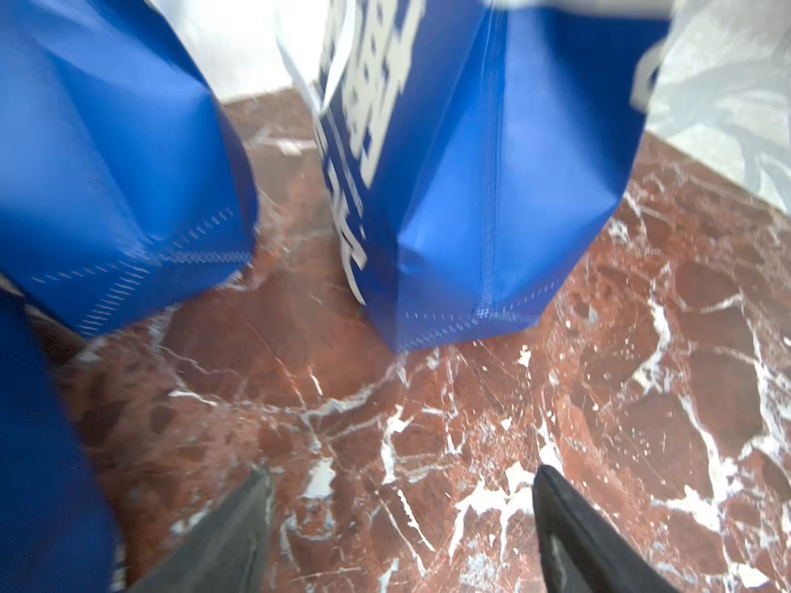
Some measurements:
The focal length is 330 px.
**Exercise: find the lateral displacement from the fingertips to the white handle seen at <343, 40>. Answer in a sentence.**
I'd say 3.1 centimetres left.

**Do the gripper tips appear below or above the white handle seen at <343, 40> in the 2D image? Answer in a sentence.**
The gripper tips appear below the white handle seen at <343, 40> in the 2D image.

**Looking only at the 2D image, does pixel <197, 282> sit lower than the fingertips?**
No.

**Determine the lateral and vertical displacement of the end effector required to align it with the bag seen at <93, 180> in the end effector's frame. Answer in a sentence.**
Shift 14.6 centimetres left and 6.3 centimetres up.

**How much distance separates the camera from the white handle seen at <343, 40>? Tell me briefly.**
Roughly 17.7 centimetres from the viewpoint.

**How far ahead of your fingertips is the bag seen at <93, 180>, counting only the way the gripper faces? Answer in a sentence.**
I'd say 10.0 centimetres.

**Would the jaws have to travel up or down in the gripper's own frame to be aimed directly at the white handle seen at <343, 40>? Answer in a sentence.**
Shift up.

